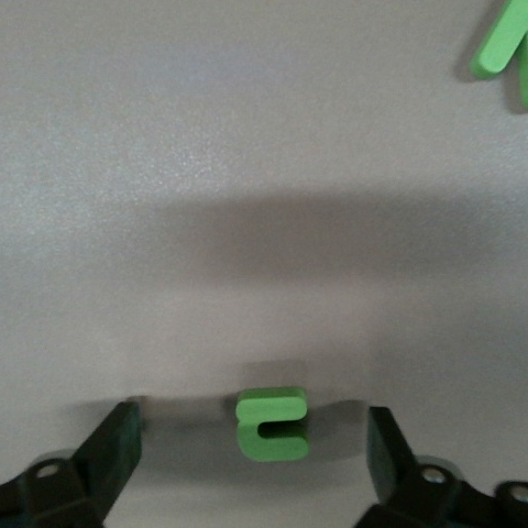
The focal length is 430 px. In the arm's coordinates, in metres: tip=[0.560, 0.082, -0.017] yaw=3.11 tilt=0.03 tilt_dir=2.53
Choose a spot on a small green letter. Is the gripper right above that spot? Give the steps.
Small green letter: at (273, 424)
Where the gripper would land: (253, 429)
Gap right in the image ~ 0.008 m
Gap up in the image ~ 0.008 m
Image right, in the arm's axes = (cos(yaw), sin(yaw)) = (cos(3.11), sin(3.11)) = (-1.000, 0.032)
Image up, in the arm's axes = (-sin(yaw), cos(yaw)) = (-0.032, -1.000)
Move = gap right * image right + gap up * image up = 0.008 * (-1.000, 0.032) + 0.008 * (-0.032, -1.000) = (-0.008, -0.008) m
Goal = tip + move = (0.560, 0.082) + (-0.008, -0.008) = (0.552, 0.074) m
Length of the move = sqrt((-0.008)**2 + (-0.008)**2) = 0.011 m
Lined up (within 0.02 m)? 0.011 < 0.02, so yes
